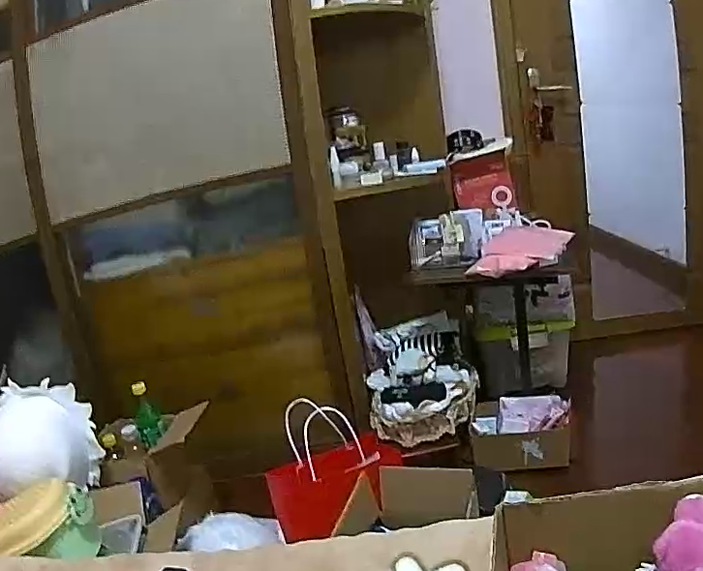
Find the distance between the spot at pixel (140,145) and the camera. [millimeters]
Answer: 1334 mm
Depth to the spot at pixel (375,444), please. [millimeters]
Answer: 1033 mm
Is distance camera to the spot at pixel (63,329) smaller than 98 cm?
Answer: Nope
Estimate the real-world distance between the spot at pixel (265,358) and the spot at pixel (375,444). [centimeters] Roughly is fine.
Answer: 57 cm
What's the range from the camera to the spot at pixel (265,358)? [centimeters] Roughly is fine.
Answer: 153 cm
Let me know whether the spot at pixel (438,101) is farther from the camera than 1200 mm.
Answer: Yep
